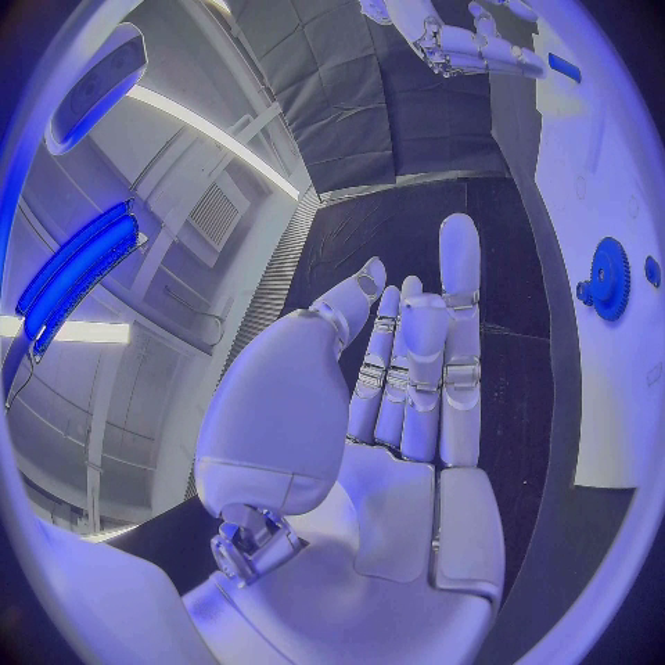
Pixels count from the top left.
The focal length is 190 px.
Input: Find the distance between the point at 230,226 and the camera. In m, please. Use a full sentence.
Output: From the lens, the point at 230,226 is about 1.71 m away.
Input: Is the point at 323,175 or the point at 225,312 the nearer one? Use a full sentence.
Output: Comparing the point at 323,175 and the point at 225,312, the smaller distance from the camera belongs to the point at 323,175.
Input: I'm checking: the point at 220,248 further than 2.6 m from the camera? (Y/N)
Output: N
Input: Does the point at 172,280 or the point at 398,197 sit farther from the camera? Use a full sentence.
Output: From the camera's viewpoint, the farther of the point at 172,280 and the point at 398,197 is the point at 172,280.
Input: Determine whether the point at 344,215 is located at a distance greater than 2 m from the camera. (Y/N)
Output: N
